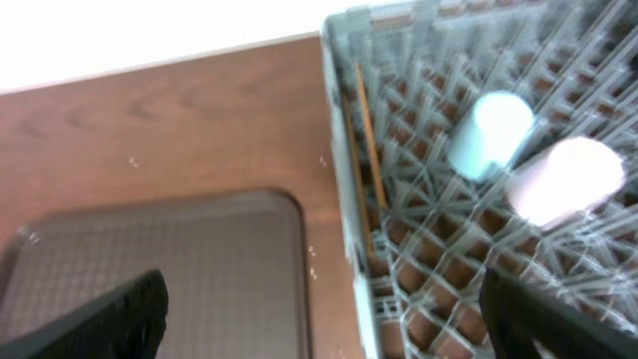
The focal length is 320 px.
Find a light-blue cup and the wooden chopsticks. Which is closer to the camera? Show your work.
Light-blue cup: at (489, 135), depth ≈ 32.3 cm
Wooden chopsticks: at (373, 153), depth ≈ 42.5 cm
Compare the depths: 32.3 < 42.5
Closer to the camera: light-blue cup
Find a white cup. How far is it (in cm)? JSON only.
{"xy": [563, 179], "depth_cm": 29.5}
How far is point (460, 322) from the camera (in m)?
0.343
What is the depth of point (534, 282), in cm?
34.3
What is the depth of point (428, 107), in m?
0.387
